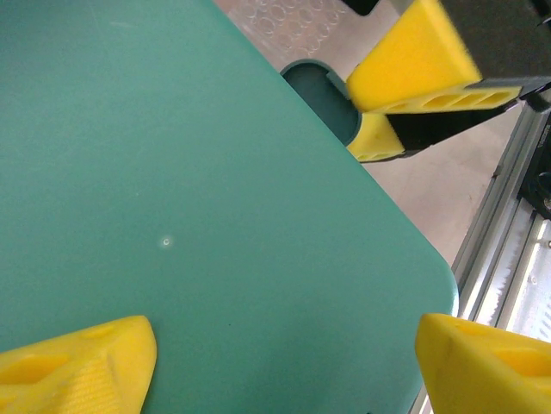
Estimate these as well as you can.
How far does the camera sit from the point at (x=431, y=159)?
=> The camera is separated from the point at (x=431, y=159) by 36.0 cm.
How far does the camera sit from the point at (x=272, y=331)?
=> The camera is separated from the point at (x=272, y=331) by 10.4 cm.
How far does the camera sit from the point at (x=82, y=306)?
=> The camera is separated from the point at (x=82, y=306) by 8.8 cm.
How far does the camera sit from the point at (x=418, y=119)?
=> The camera is separated from the point at (x=418, y=119) by 20.0 cm.
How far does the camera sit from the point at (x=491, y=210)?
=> The camera is separated from the point at (x=491, y=210) by 38.1 cm.
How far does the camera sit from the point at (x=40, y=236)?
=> The camera is separated from the point at (x=40, y=236) by 8.7 cm.
